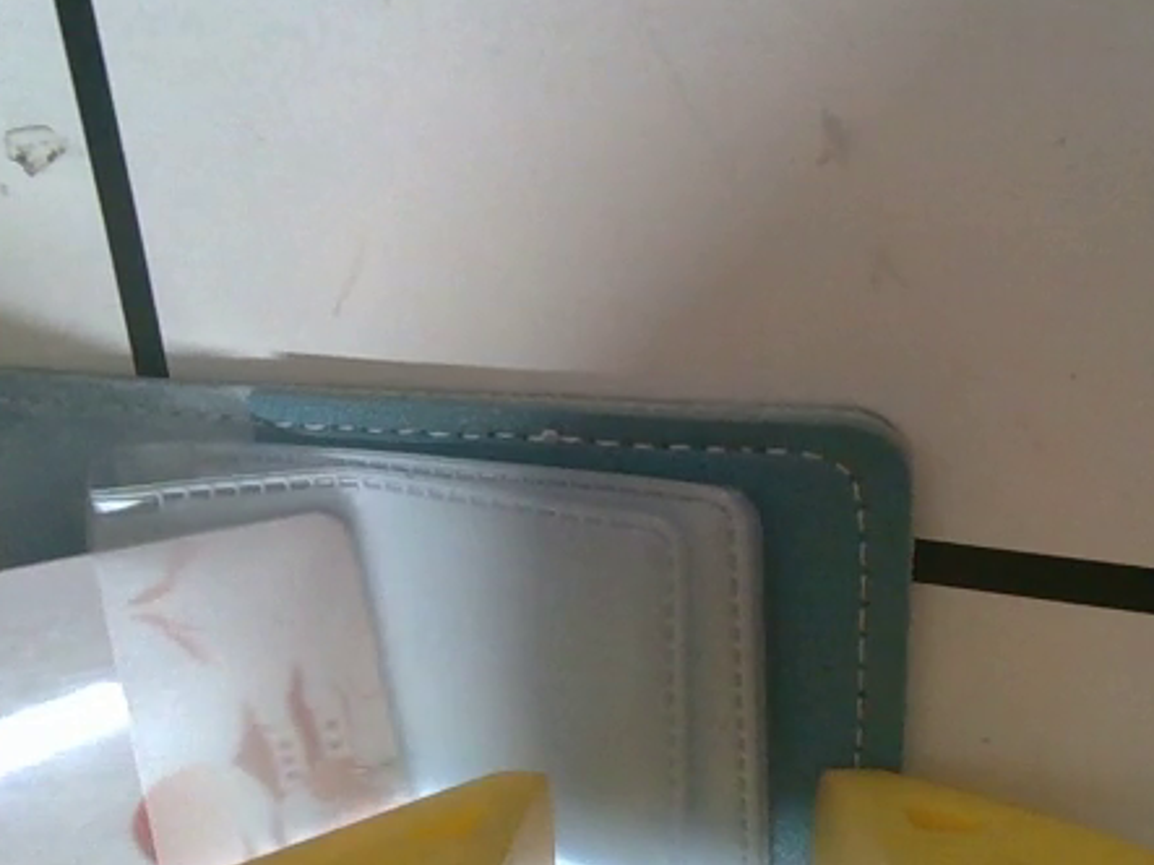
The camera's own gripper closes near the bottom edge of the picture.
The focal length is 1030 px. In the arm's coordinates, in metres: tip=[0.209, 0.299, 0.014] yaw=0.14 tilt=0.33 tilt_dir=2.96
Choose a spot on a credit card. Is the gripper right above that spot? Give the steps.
Credit card: pixel (240, 681)
Where the gripper would land: (691, 823)
Gap right in the image ≈ -0.040 m
Gap up in the image ≈ 0.013 m
Image right, in the arm's axes = (cos(yaw), sin(yaw)) = (cos(0.14), sin(0.14)) = (0.990, 0.140)
Image up, in the arm's axes = (-sin(yaw), cos(yaw)) = (-0.140, 0.990)
Move = gap right × image right + gap up × image up = -0.040 × (0.990, 0.140) + 0.013 × (-0.140, 0.990) = (-0.041, 0.007) m
Goal = tip + move = (0.209, 0.299) + (-0.041, 0.007) = (0.168, 0.306) m
Length of the move = √((-0.041)² + 0.007²) = 0.042 m
Lined up (within 0.02 m)? 0.042 ≥ 0.02, so no
